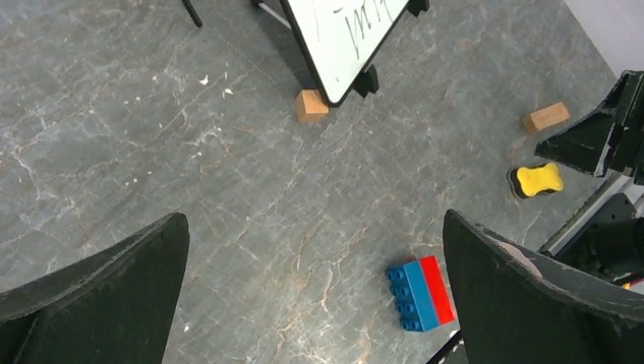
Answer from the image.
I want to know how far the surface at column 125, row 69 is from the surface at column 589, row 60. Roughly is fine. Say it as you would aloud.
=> Sixty-seven centimetres.
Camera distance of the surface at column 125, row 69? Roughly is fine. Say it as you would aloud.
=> Forty centimetres.
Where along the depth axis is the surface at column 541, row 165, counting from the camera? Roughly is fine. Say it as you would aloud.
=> Fifty-six centimetres.
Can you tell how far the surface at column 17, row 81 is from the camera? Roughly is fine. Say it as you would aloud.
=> Thirty-six centimetres.
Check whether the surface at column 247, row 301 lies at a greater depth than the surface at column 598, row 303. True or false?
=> True.
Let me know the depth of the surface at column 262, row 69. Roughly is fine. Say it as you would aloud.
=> Forty-five centimetres.
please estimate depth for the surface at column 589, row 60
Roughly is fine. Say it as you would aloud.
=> Sixty-eight centimetres.
